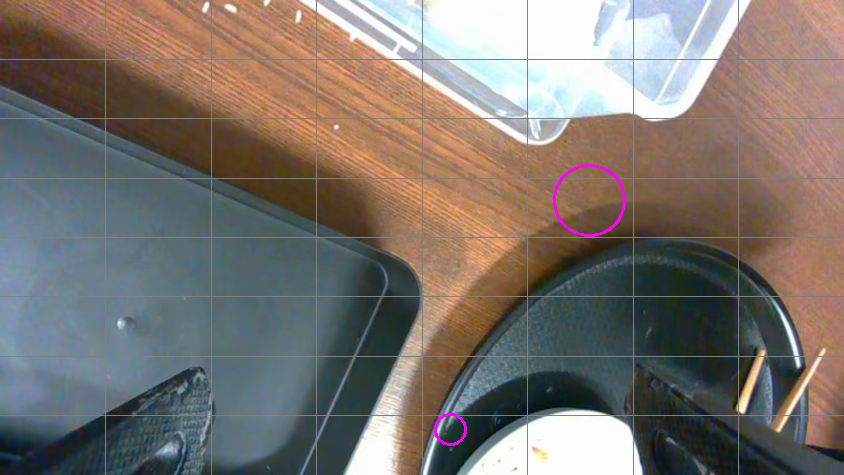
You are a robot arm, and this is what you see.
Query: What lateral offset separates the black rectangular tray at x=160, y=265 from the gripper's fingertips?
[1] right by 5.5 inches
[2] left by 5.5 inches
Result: [2] left by 5.5 inches
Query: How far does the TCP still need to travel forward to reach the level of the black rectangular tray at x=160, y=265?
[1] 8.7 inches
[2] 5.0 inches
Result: [2] 5.0 inches
